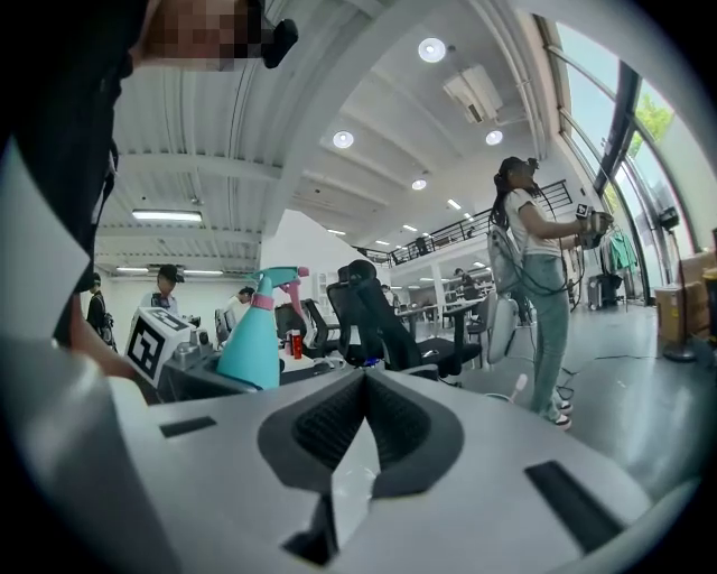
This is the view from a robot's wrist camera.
Query: The spot at pixel 315,338 — depth? Round it.
Result: around 2.0 meters
Query: How far is the spot at pixel 298,340 away from the bottle located at 252,335? Round it.
Result: around 1.1 meters
Query: If I'm looking through this camera, how far away is the spot at pixel 334,228? Round it.
Result: around 7.4 meters
Query: Estimate, in the real 3D scene, the distance from the spot at pixel 334,228 to the spot at pixel 283,250. Round it.
Result: around 4.4 meters
Query: Do you think the spot at pixel 448,221 or the spot at pixel 249,330 is closer to the camera?
Result: the spot at pixel 249,330
Query: If I'm looking through this camera, how far away is the spot at pixel 298,340? Round it.
Result: around 1.2 meters
